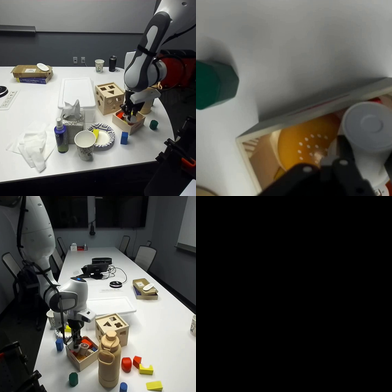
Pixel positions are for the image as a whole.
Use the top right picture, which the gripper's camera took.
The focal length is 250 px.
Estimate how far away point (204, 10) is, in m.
0.22
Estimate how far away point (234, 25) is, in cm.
22.3
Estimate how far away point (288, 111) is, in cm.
24.0
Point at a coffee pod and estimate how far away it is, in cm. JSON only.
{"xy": [372, 124], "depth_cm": 15.4}
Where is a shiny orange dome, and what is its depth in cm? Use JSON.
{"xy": [306, 141], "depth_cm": 21.9}
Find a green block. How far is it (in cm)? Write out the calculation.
Pixel: (206, 85)
Opposite edges: (205, 108), (206, 60)
Size in pixels = √((206 − 205)² + (108 − 60)²) = 48 px
Physical size ≈ 3.7 cm
Distance = focal length × physical size / size in pixels = 250 × 3.7 / 48 = 19.3 cm
